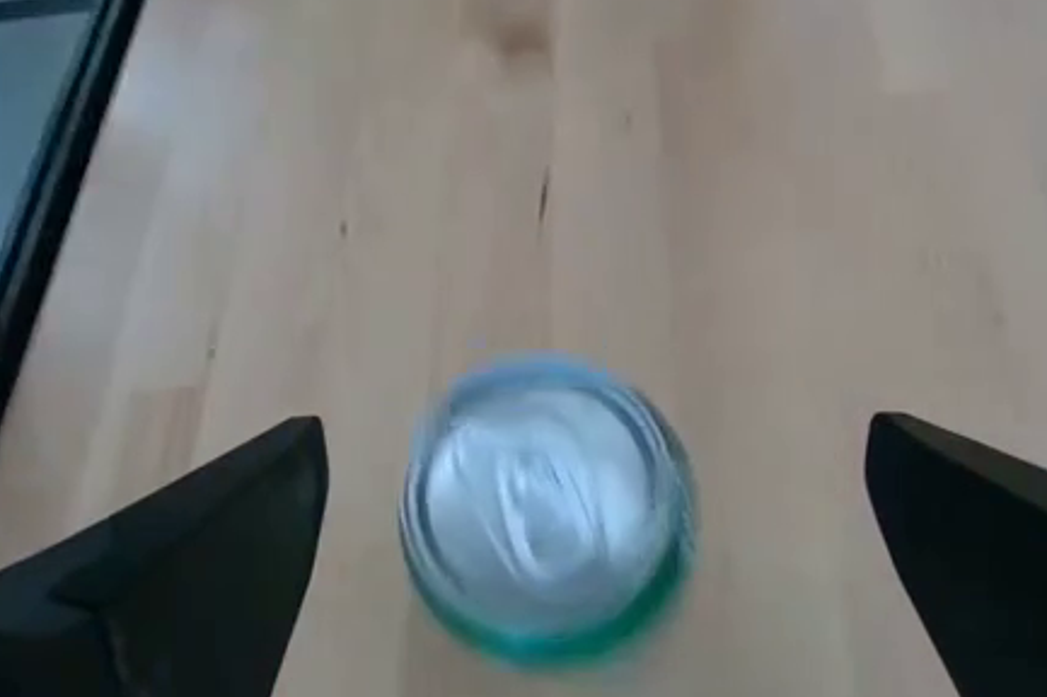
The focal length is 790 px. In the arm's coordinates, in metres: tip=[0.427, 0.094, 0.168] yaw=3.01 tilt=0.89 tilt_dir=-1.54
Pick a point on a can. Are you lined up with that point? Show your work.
Can: at (550, 509)
Spot straight below the gripper: (632, 542)
Error right in the image ≈ -0.015 m
Error up in the image ≈ 0.007 m
Image right, in the arm's axes = (cos(yaw), sin(yaw)) = (cos(3.01), sin(3.01)) = (-0.991, 0.131)
Image up, in the arm's axes = (-sin(yaw), cos(yaw)) = (-0.131, -0.991)
Move = error right × image right + error up × image up = -0.015 × (-0.991, 0.131) + 0.007 × (-0.131, -0.991) = (0.014, -0.009) m
Target = tip + move = (0.427, 0.094) + (0.014, -0.009) = (0.441, 0.085) m
Distance to move = √(0.014² + (-0.009)²) = 0.017 m
Lined up (within 0.02 m)? 0.017 < 0.02, so yes
